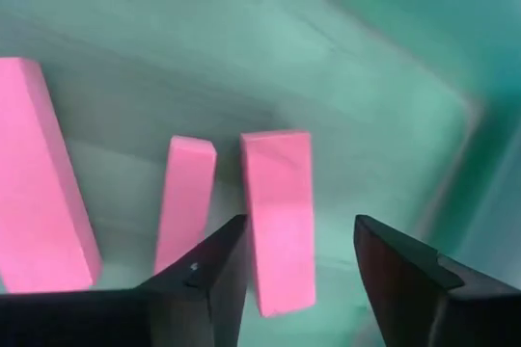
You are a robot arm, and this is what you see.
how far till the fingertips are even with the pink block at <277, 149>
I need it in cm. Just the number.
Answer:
1.4
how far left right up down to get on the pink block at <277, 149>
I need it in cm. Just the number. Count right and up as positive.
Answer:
-1.2, +2.4
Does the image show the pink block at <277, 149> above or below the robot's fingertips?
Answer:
above
